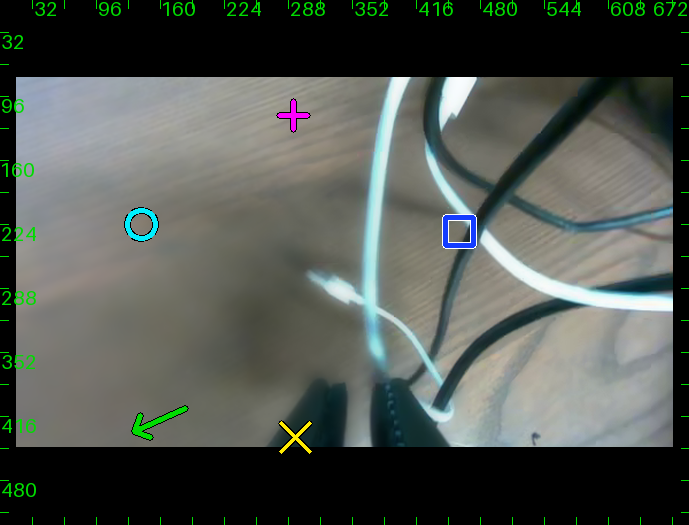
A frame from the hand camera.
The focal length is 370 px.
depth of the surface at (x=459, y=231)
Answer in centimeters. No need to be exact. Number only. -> 27
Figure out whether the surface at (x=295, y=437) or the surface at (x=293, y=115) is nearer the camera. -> surface at (x=295, y=437)
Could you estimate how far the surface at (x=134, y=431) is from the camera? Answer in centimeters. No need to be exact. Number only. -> 22
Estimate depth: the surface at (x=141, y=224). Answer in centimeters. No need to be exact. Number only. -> 27
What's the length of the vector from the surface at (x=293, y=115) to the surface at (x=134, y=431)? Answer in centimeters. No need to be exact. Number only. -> 25
